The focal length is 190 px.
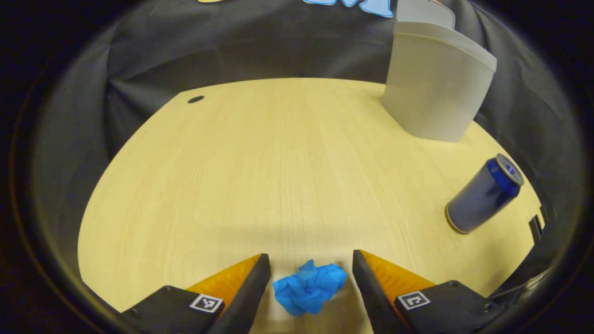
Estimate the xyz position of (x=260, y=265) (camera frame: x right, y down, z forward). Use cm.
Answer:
(-2.6, 7.6, 10.8)

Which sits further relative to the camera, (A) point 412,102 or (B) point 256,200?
(A) point 412,102

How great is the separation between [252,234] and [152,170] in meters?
0.221

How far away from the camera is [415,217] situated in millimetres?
163

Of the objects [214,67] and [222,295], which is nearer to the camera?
[222,295]

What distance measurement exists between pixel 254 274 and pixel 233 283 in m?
0.017

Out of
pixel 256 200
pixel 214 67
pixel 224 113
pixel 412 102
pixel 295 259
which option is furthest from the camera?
pixel 214 67

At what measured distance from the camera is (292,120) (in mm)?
318

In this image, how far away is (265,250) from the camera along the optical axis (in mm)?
146

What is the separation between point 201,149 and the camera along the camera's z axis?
0.860 feet

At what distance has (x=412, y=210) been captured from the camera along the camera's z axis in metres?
0.170

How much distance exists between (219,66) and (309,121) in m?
0.474

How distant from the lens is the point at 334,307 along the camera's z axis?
10.3 centimetres

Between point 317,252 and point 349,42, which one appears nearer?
point 317,252

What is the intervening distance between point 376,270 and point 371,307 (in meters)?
0.028

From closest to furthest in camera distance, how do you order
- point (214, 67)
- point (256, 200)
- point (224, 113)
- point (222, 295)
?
point (222, 295) → point (256, 200) → point (224, 113) → point (214, 67)

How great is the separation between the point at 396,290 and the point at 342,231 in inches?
3.82

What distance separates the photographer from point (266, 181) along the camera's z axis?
8.23 inches

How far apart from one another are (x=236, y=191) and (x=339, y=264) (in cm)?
13.9

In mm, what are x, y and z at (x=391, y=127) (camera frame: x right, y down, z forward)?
(175, -87, 304)

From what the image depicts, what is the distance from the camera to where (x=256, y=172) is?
222 millimetres

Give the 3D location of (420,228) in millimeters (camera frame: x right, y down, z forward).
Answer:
(130, 73, 152)

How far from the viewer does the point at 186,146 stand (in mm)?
272
